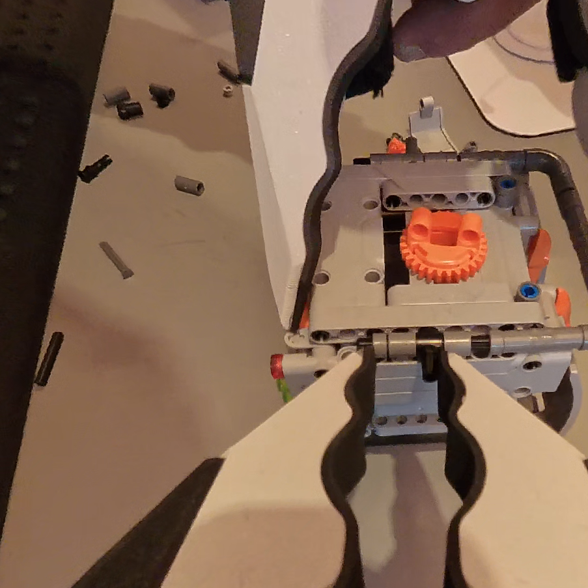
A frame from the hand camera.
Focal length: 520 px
<question>What's the depth to the surface at [322, 162]? Tell me briefly.</question>
<answer>The surface at [322, 162] sits 14.5 cm from the camera.</answer>
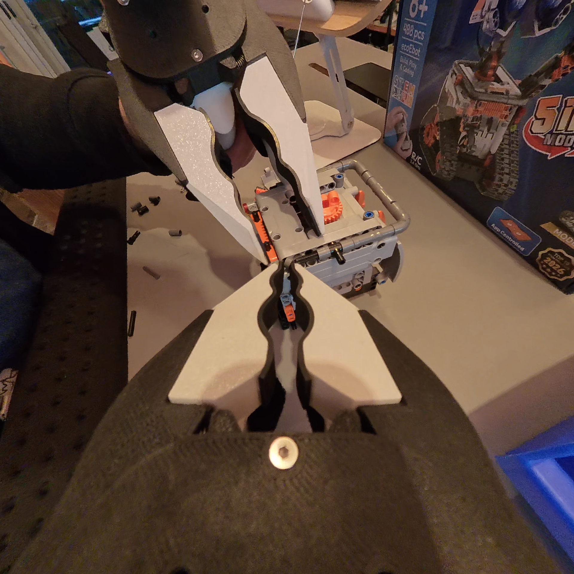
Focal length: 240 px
<question>What's the depth to the surface at [401, 216]? Tell me briefly.</question>
<answer>The surface at [401, 216] sits 16.2 cm from the camera.</answer>
